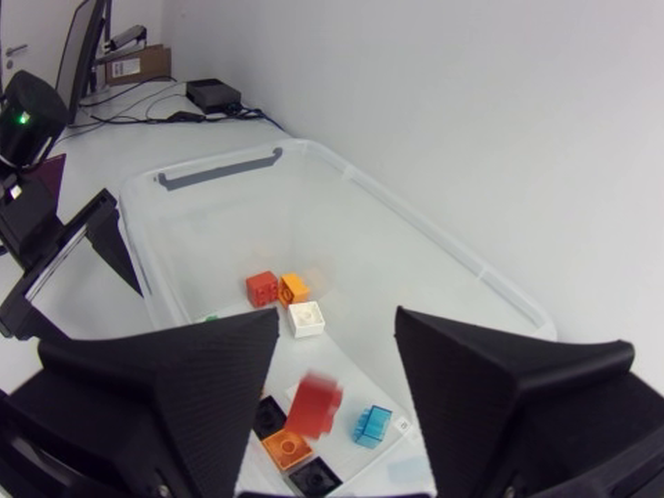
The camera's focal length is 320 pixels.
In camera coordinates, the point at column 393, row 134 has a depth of 51 cm.
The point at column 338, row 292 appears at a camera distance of 32 cm.
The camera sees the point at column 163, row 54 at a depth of 159 cm.
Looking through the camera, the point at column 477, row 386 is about 6 cm away.
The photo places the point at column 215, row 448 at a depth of 7 cm.
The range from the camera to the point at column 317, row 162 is 29 cm.
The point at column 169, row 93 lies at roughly 95 cm from the camera.
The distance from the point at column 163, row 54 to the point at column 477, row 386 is 233 cm.
